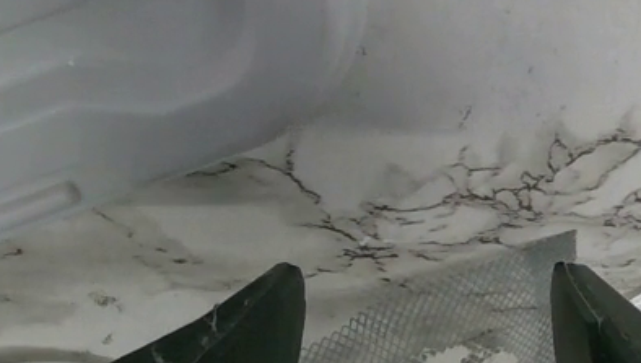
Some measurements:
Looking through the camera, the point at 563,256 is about 200 mm away.
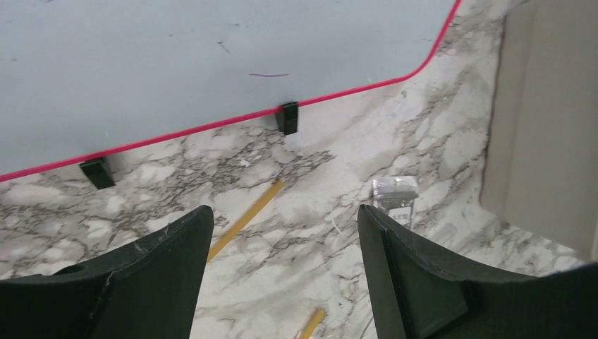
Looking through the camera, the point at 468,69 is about 352 mm away.
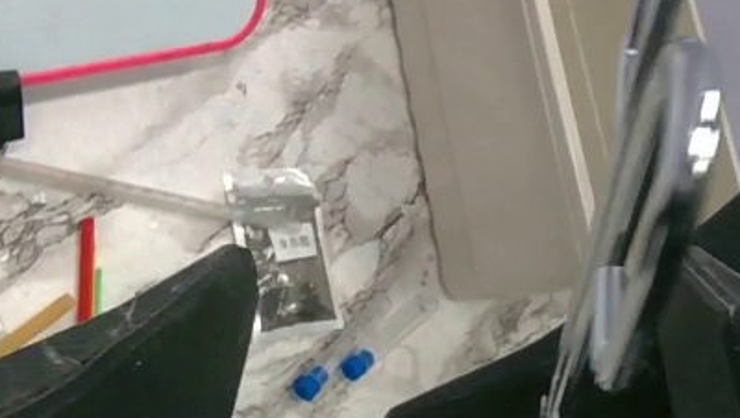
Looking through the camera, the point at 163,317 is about 113 mm away.
